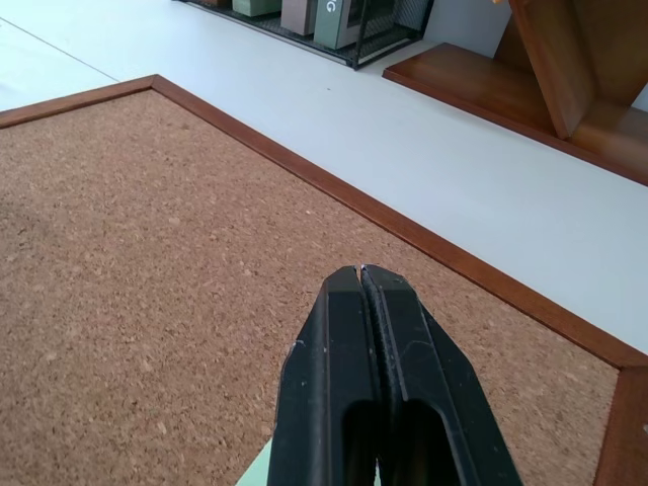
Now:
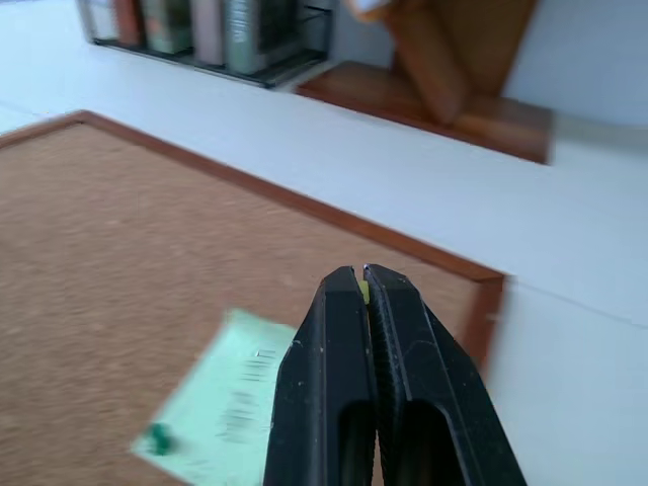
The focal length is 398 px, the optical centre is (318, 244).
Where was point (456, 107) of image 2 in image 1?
[576, 116]
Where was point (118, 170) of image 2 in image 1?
[186, 153]
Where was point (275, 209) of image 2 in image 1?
[363, 226]
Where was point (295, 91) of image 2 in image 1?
[384, 75]
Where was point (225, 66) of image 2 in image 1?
[311, 37]
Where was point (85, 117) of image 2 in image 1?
[156, 84]
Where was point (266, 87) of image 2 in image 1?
[352, 67]
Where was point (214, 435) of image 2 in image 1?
out of view
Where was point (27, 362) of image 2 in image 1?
[61, 404]
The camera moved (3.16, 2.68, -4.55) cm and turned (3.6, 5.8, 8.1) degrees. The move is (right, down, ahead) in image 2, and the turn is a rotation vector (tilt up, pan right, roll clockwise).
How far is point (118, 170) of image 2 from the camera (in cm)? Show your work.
Match in image 1: (186, 153)
Lens distortion: small
Corrected for the turn = (186, 153) rotated by (-3.6, -5.8, -8.1) degrees = (131, 199)
Shift in y = 199 - 170 = 29 px
Pixels from centre = 199 - 244 = -45 px
Depth = (focal length * move down - pixels from centre * move ahead) / shift = (398 * 2.68 - (-45) * (-4.55)) / 29 = (1066.64 - 204.75) / 29 = 861.89 / 29 = 29.7 cm
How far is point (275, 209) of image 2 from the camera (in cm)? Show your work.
Match in image 1: (363, 226)
Lens distortion: small
Corrected for the turn = (363, 226) rotated by (-3.6, -5.8, -8.1) degrees = (321, 248)
Shift in x = 321 - 275 = 46 px
Pixels from centre = 321 - 318 = 3 px
Depth = (focal length * move right - pixels from centre * move ahead) / shift = (398 * 3.16 - 3 * (-4.55)) / 46 = (1257.68 - (-13.65)) / 46 = 1271.33 / 46 = 27.6 cm
